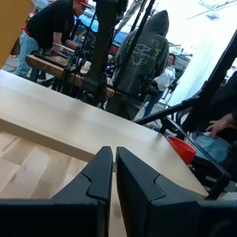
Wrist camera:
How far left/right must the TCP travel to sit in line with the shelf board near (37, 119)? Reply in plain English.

Around 3.3 in to the left.

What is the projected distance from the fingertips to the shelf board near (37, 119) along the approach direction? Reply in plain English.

The shelf board near (37, 119) is 5.7 in ahead.

